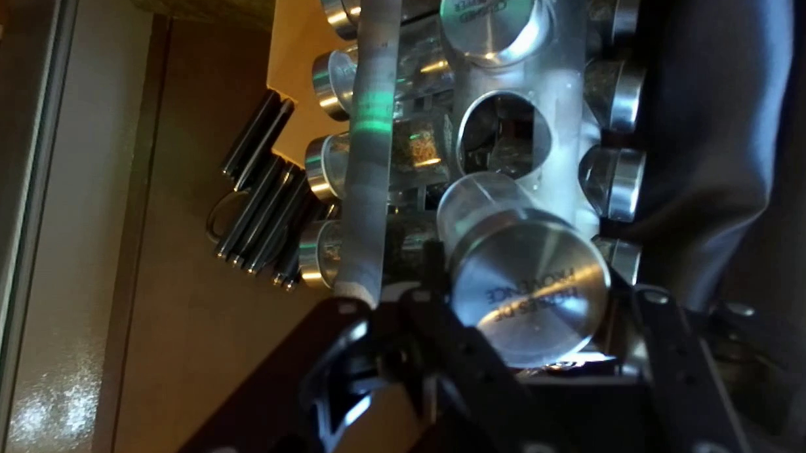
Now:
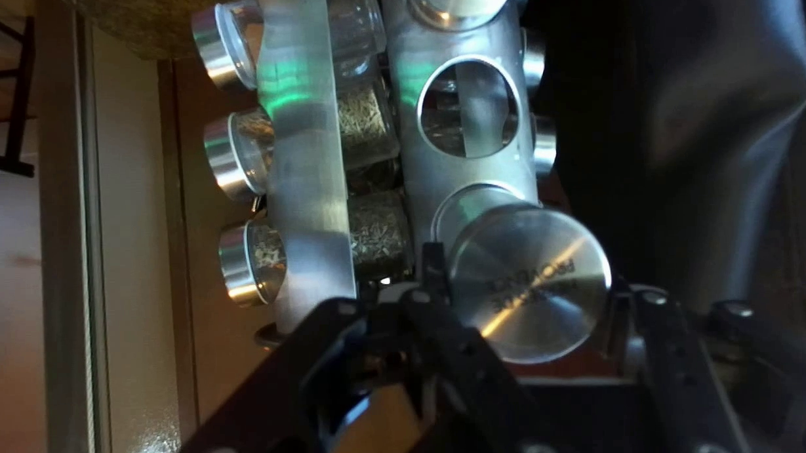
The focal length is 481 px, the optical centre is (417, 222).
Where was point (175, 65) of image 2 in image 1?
[172, 23]
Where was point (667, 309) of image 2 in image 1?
on the gripper
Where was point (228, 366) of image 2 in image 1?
[165, 339]
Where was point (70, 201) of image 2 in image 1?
[20, 134]
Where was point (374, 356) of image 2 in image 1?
on the gripper
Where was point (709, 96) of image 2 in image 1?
[686, 191]
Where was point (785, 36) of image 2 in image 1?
[755, 162]
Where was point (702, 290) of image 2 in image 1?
hidden
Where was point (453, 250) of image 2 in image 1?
moved
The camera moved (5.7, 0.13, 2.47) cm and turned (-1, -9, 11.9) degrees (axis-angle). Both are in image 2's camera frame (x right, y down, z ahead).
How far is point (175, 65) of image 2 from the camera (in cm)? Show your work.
Match in image 1: (172, 23)
Lens distortion: small
Corrected for the turn = (172, 23) rotated by (1, 9, -11.9) degrees = (226, 71)
Parallax in x = 226 - 175 = 51 px
Pixels from centre = 226 - 417 = -191 px
Depth = (focal length * move right - pixels from centre * move ahead) / parallax = (481 * 5.7 - (-191) * 2.47) / 51 = (2741.7 - (-471.77)) / 51 = 3213.47 / 51 = 63.0 cm
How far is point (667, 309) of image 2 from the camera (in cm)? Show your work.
Match in image 1: it moves with the camera, so can't triangulate
Estimated depth ≈ 12.0 cm
